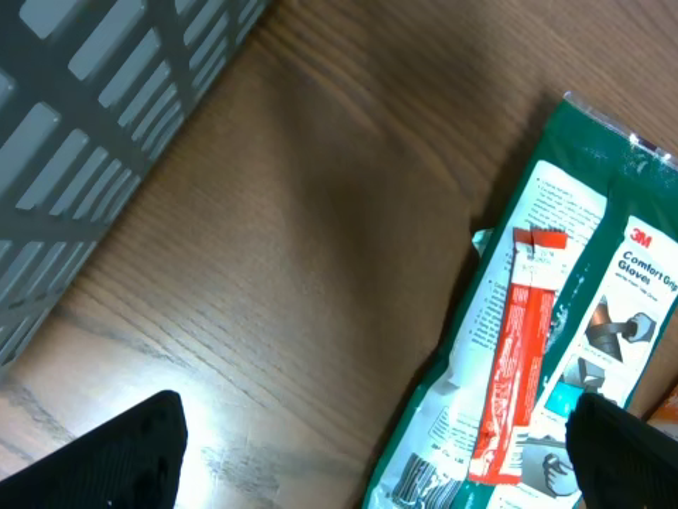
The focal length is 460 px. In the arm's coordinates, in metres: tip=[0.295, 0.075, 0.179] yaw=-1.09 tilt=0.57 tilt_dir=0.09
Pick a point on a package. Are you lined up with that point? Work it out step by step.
Package: at (606, 191)
Where the gripper would land: (296, 330)
Error right in the picture ~ 0.178 m
Error up in the picture ~ 0.086 m
Picture right, in the arm's axes = (cos(yaw), sin(yaw)) = (cos(-1.09), sin(-1.09)) = (0.462, -0.887)
Picture up, in the arm's axes = (-sin(yaw), cos(yaw)) = (0.887, 0.462)
Move = error right * picture right + error up * picture up = 0.178 * (0.462, -0.887) + 0.086 * (0.887, 0.462) = (0.159, -0.118) m
Target = tip + move = (0.295, 0.075) + (0.159, -0.118) = (0.454, -0.043) m
Length of the move = sqrt(0.159**2 + (-0.118)**2) = 0.198 m
Lined up (within 0.02 m)? 0.198 >= 0.02, so no
